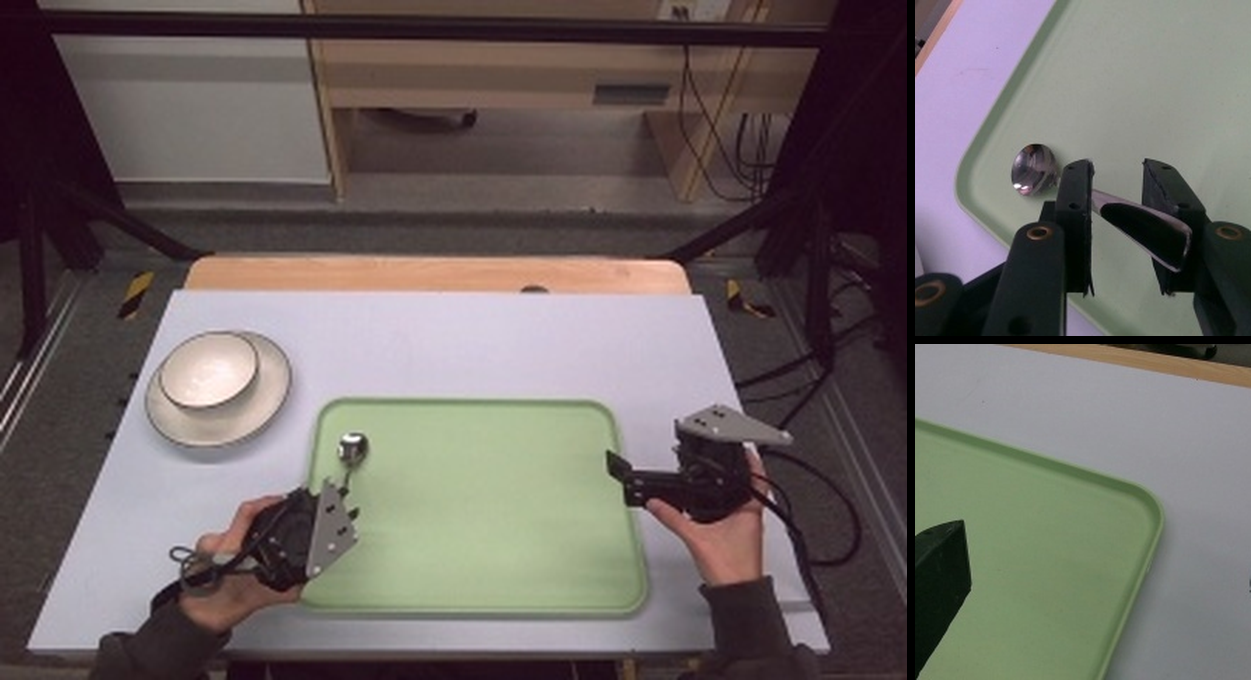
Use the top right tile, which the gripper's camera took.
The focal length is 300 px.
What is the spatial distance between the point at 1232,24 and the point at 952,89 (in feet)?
0.880

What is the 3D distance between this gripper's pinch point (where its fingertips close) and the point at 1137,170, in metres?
0.065

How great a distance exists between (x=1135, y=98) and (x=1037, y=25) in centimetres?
14.6

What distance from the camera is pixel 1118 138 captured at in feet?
0.619

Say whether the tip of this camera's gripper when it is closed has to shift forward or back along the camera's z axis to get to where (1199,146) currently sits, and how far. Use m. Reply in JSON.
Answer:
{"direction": "forward", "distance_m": 0.047}

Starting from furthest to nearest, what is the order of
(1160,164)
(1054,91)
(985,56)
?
(985,56) > (1054,91) > (1160,164)

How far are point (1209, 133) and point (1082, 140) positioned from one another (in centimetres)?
8.0

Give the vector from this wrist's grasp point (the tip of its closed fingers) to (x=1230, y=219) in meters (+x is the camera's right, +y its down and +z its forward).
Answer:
(0.058, 0.016, 0.027)

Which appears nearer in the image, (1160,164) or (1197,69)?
(1160,164)

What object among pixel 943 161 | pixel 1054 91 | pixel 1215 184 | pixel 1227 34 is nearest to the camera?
pixel 1215 184

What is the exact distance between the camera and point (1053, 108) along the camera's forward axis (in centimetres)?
22.8

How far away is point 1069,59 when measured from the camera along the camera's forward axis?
23.8cm

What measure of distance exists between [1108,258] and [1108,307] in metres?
0.024

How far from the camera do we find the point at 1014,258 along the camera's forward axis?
0.063 meters

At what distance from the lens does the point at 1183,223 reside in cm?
7.7

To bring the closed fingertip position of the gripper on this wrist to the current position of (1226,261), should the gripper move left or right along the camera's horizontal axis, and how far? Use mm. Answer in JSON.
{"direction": "right", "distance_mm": 18}

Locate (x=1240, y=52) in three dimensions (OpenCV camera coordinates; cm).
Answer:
(8.8, -6.4, 16.7)

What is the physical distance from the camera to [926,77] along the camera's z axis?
14.27 inches

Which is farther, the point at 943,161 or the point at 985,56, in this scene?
the point at 985,56

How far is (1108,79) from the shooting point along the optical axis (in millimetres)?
210

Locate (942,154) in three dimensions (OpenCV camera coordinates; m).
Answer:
(-0.132, -0.013, 0.286)

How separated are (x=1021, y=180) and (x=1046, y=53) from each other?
117 millimetres

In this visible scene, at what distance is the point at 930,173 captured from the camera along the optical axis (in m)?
0.286

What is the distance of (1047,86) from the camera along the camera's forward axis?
241 millimetres

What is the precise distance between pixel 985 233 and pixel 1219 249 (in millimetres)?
188

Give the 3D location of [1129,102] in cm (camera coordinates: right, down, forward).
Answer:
(3.0, -4.2, 19.4)

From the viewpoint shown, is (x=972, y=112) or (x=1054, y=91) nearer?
(x=1054, y=91)
